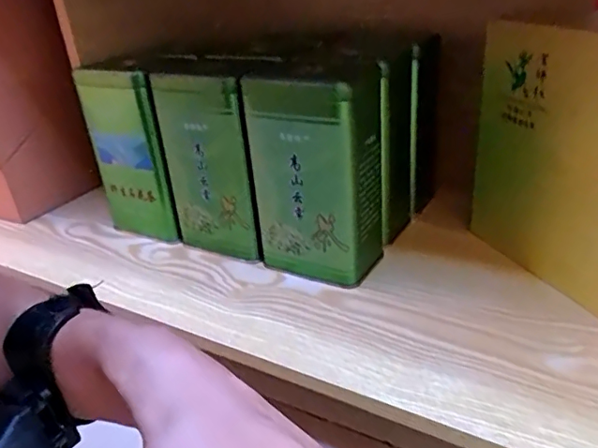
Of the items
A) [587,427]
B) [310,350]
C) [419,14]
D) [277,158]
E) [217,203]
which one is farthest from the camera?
[419,14]

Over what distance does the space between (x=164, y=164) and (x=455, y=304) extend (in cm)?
31.5

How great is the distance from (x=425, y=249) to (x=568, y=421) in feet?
0.81

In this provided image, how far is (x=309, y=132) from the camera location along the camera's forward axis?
0.43m

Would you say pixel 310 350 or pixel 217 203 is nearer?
pixel 310 350

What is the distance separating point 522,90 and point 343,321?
245mm

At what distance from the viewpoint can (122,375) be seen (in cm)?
21.0

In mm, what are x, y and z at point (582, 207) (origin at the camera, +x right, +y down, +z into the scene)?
(223, -13, 415)

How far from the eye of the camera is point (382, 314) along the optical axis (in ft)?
1.47

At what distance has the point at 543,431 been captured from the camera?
33.2 centimetres

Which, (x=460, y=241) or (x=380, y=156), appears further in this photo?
(x=460, y=241)

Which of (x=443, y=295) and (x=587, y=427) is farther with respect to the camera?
(x=443, y=295)

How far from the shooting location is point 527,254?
48.4 centimetres

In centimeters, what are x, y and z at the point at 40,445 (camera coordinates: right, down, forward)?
(-11.8, 10.2, 24.2)

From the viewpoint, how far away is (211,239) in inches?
21.74

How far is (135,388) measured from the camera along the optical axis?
0.20 m

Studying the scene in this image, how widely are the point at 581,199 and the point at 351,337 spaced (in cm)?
21.1

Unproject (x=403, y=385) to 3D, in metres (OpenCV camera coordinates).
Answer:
(0.074, 0.115, 0.376)

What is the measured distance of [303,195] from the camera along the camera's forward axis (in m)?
0.46

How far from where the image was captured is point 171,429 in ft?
0.62

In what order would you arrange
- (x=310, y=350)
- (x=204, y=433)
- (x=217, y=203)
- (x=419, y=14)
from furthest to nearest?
(x=419, y=14) > (x=217, y=203) > (x=310, y=350) > (x=204, y=433)

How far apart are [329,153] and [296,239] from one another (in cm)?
9.7

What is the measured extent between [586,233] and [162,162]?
1.293ft
